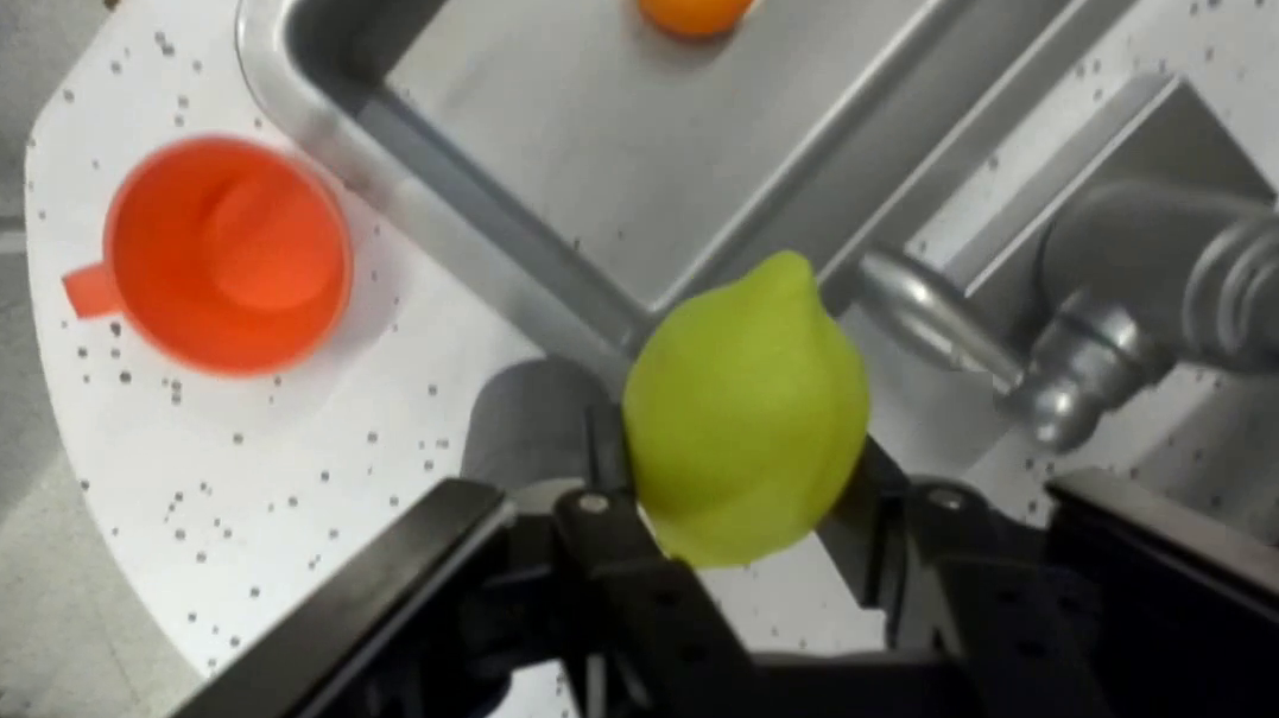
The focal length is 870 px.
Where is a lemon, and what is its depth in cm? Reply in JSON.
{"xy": [751, 401], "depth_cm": 13.6}
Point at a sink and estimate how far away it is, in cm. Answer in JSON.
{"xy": [580, 115], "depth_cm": 28.8}
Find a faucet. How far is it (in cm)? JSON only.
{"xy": [1162, 268], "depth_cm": 19.6}
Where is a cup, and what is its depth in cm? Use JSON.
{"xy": [229, 253], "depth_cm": 24.3}
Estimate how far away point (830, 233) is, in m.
0.250
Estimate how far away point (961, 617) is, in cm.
9.3
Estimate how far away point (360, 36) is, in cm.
26.9
